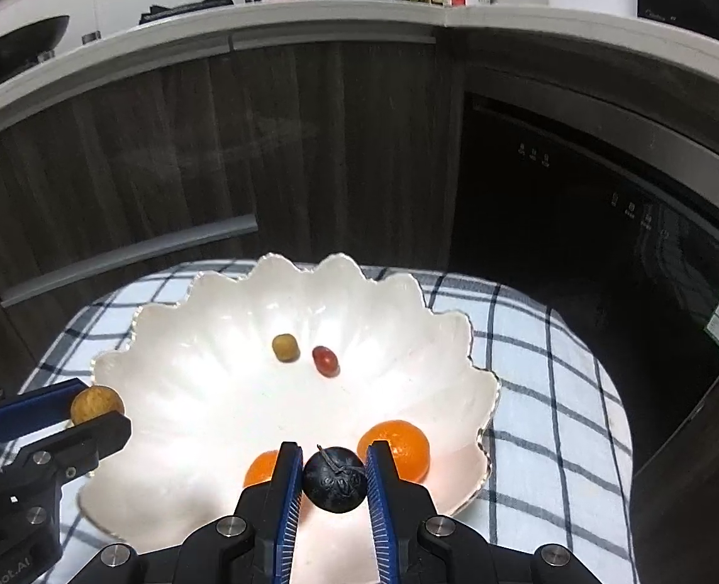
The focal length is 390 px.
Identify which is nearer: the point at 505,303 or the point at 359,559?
the point at 359,559

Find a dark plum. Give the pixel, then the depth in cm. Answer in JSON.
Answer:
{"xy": [334, 479], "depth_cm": 10.2}

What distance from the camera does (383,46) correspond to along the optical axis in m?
0.58

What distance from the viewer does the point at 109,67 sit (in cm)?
44.0

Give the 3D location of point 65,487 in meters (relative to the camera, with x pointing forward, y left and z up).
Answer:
(0.212, 0.234, -0.147)

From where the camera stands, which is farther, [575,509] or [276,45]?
[276,45]

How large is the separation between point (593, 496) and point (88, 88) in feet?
2.62

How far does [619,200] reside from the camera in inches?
15.49

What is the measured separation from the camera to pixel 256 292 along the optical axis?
1.102 feet

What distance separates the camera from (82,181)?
52.5cm

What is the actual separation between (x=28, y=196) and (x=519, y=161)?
832mm

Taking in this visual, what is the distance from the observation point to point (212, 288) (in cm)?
32.5

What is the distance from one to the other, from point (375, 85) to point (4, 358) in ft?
3.22

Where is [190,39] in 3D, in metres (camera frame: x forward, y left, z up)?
(0.469, 0.248, 0.408)

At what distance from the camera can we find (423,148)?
727mm

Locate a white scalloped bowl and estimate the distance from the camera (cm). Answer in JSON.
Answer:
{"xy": [177, 392], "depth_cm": 28.2}

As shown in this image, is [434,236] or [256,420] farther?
[434,236]

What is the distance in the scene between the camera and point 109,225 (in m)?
0.59

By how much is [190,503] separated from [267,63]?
2.024 feet
